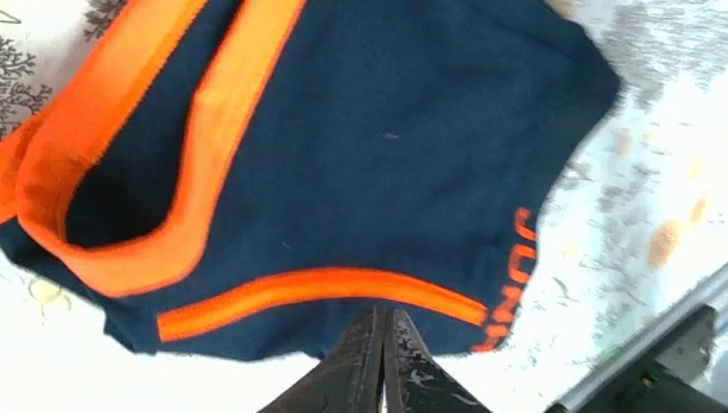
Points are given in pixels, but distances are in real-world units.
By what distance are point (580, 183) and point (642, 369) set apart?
0.183 m

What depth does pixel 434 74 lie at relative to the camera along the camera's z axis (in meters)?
0.232

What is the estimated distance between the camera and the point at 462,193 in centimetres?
26.3

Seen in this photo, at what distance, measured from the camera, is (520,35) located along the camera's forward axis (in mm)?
254

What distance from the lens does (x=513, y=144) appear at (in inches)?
10.61

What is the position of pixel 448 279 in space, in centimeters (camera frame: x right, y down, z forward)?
(3.7, 3.2, 25.6)

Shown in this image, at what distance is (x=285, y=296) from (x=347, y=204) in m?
0.045

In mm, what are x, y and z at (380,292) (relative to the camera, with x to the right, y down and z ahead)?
(6, 33, 230)

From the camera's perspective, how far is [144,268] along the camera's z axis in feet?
0.551

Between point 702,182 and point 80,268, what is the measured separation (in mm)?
399

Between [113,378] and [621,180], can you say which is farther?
[621,180]

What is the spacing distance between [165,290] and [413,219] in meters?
0.111

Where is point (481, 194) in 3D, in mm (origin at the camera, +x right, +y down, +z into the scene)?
(53, -5, 267)

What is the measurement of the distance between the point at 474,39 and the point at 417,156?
51mm

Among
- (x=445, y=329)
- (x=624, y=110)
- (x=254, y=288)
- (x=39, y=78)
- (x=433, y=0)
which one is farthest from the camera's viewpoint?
(x=624, y=110)

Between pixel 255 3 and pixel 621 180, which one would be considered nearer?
pixel 255 3

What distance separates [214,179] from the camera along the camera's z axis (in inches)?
7.18

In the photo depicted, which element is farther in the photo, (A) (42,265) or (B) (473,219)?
(B) (473,219)

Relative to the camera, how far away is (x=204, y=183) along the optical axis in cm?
17.9

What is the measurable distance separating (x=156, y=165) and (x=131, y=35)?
0.125ft

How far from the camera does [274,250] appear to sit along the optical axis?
0.205 m

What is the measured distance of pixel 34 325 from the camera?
198 mm

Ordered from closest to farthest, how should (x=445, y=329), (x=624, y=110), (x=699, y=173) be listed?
(x=445, y=329)
(x=624, y=110)
(x=699, y=173)
